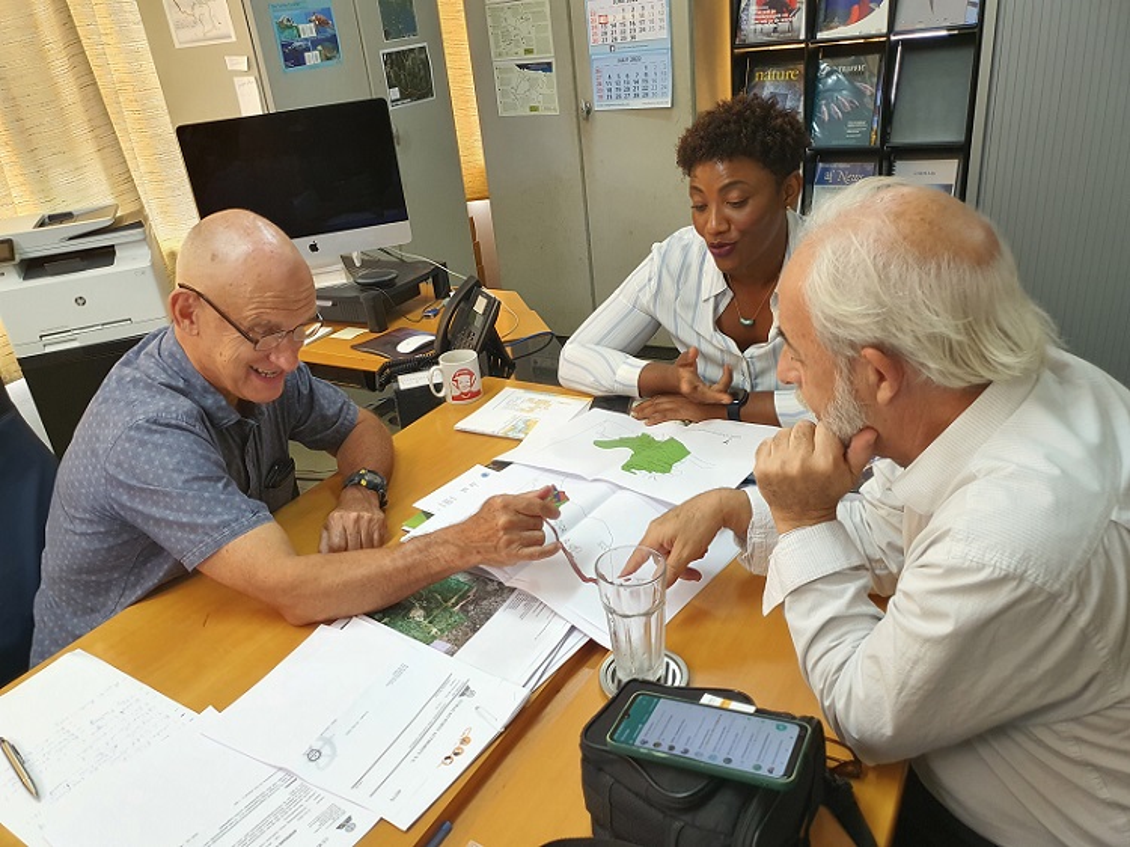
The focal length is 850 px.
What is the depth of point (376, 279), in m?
2.261
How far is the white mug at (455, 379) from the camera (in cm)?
177.0
